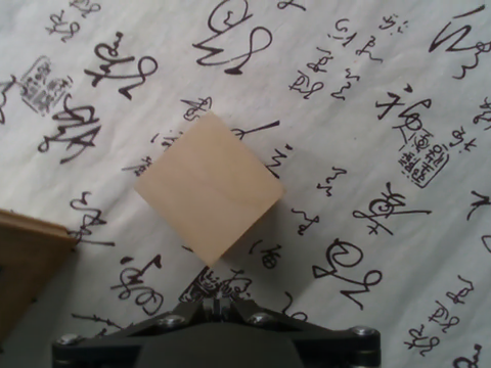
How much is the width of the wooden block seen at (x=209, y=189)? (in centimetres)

6.0 centimetres

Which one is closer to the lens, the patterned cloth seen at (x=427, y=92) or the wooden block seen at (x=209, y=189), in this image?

the wooden block

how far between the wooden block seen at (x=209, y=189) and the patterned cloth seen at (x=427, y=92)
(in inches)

6.6 inches

